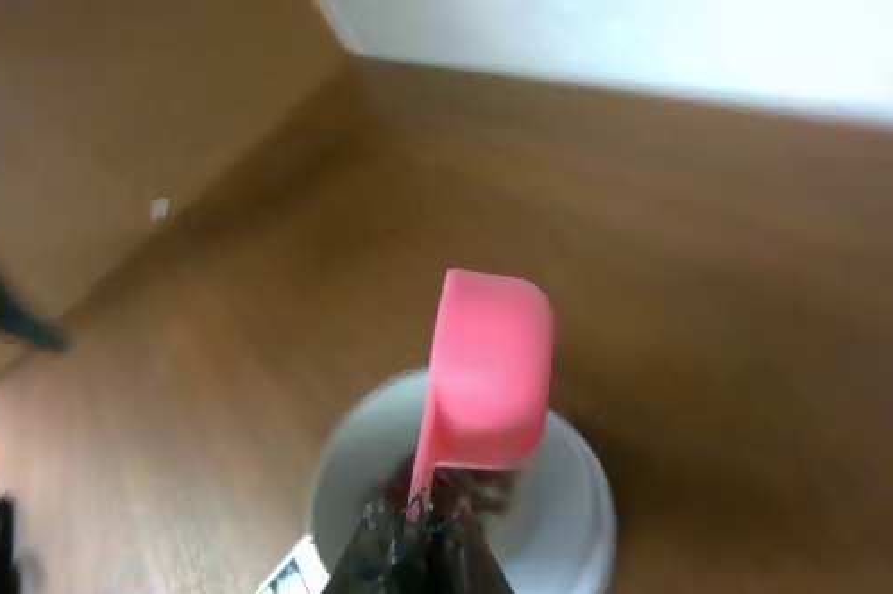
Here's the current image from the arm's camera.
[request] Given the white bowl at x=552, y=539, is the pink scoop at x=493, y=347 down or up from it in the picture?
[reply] up
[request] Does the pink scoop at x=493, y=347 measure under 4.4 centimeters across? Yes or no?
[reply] yes
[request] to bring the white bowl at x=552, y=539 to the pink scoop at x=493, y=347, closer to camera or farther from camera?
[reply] closer
